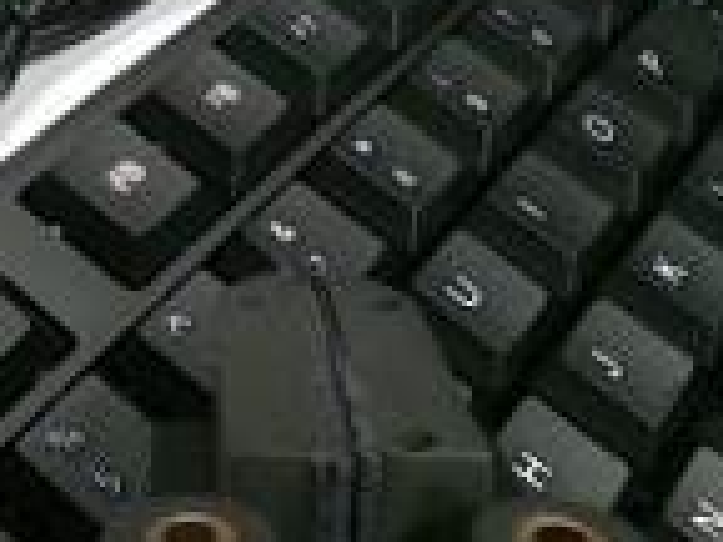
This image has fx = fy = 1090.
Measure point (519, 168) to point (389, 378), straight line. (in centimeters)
6.6 cm.
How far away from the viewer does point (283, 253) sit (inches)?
5.1 in.
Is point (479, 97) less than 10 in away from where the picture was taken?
Yes.
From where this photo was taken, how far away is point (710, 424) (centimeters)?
13.5 cm.
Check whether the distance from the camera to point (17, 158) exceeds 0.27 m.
No.
